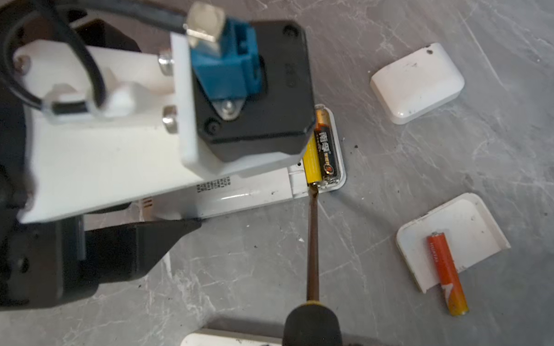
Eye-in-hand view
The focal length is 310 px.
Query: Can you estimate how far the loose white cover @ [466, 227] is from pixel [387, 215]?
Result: 47 mm
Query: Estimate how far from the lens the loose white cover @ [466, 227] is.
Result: 174 mm
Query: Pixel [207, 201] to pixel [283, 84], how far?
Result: 127 mm
